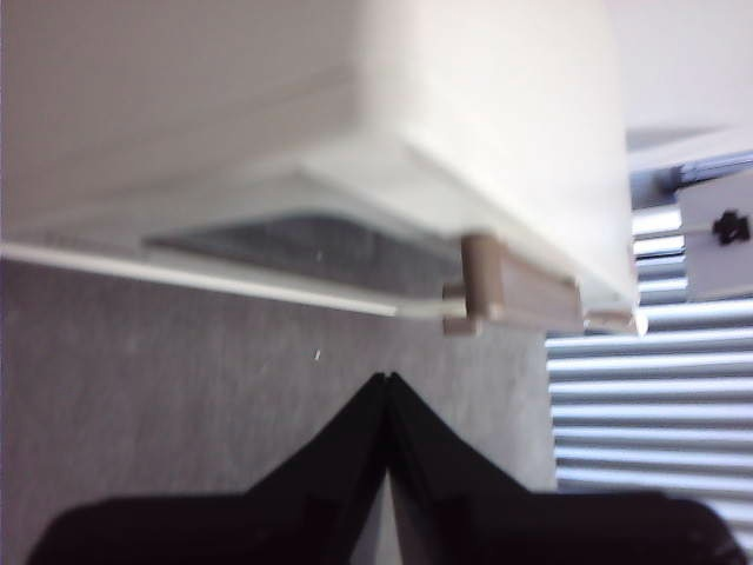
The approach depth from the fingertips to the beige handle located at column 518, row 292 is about 0.072m.
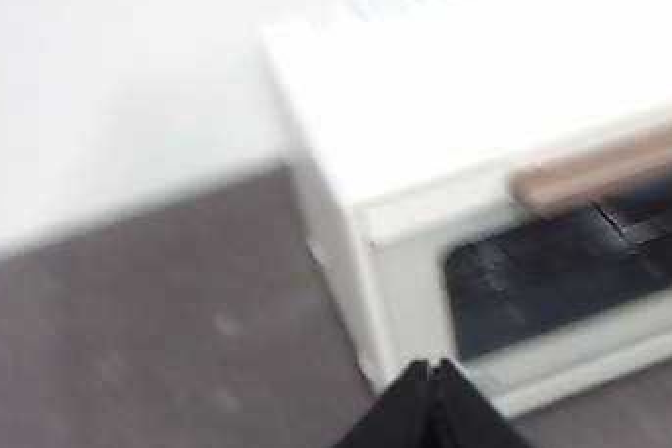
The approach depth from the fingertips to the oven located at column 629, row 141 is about 0.322m.
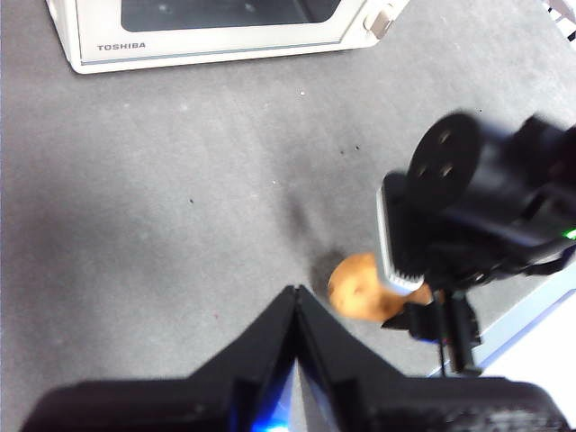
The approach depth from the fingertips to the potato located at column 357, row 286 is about 0.212m.
